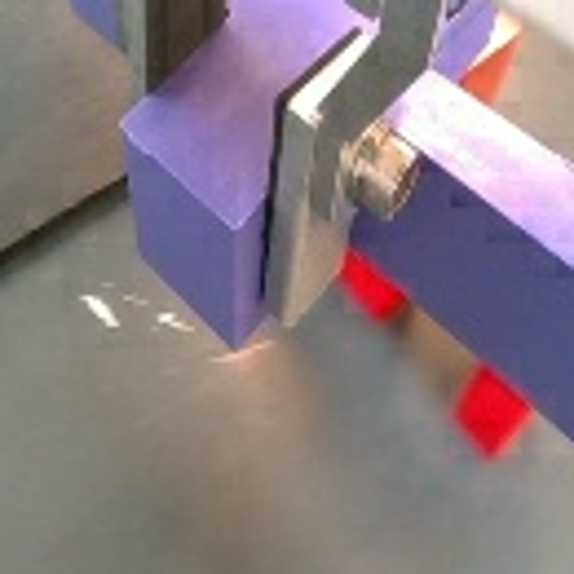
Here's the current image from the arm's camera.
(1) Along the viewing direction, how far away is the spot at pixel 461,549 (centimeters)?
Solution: 26.3 cm
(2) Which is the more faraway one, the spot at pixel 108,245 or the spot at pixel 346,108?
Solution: the spot at pixel 108,245
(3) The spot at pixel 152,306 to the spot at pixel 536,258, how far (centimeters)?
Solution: 18.3 cm
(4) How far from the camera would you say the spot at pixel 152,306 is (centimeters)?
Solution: 29.1 cm
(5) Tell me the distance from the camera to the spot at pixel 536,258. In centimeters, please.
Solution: 14.0 cm
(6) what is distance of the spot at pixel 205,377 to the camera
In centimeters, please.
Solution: 27.9 cm
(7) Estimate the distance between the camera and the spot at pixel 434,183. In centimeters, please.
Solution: 14.8 cm
